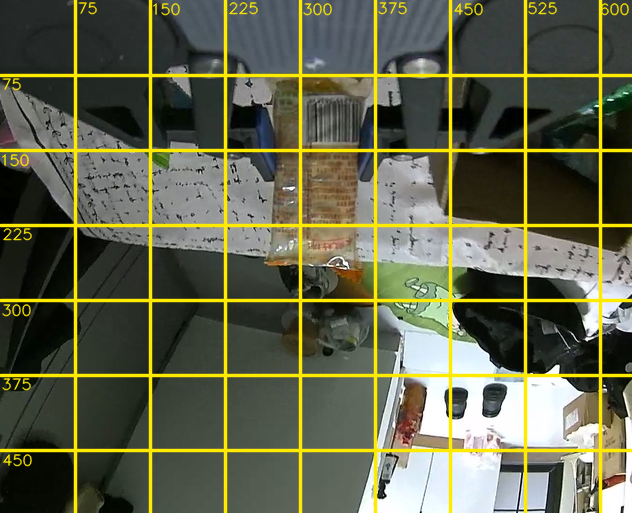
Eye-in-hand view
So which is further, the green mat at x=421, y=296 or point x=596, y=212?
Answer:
the green mat at x=421, y=296
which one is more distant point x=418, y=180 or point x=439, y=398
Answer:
point x=439, y=398
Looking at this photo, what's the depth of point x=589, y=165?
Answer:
212 millimeters
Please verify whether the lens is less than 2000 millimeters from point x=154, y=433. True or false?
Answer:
true
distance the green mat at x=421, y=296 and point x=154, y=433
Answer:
1142 millimeters
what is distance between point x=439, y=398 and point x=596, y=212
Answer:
1678 millimeters
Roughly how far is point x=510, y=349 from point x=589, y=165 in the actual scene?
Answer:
858 millimeters
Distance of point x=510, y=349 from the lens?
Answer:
913 millimeters
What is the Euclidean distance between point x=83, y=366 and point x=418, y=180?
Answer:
1195 millimeters
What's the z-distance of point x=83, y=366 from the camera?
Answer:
986 millimeters
